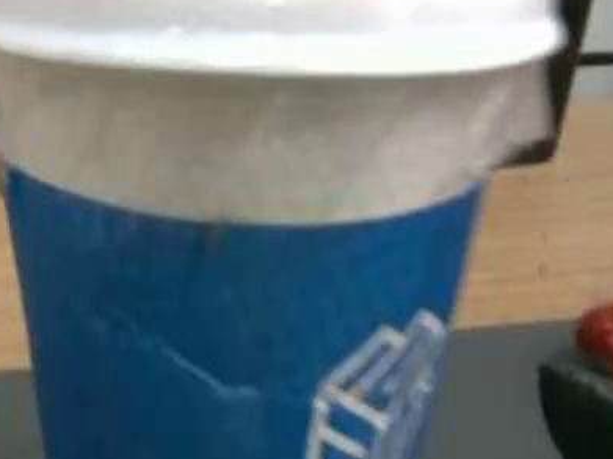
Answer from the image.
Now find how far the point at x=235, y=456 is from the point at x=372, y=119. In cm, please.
I get 4 cm.

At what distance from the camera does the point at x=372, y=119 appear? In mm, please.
Close to 89 mm.

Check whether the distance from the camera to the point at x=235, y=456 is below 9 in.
Yes

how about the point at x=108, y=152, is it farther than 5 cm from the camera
Yes

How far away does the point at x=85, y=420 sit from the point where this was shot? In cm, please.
Roughly 11 cm from the viewpoint.

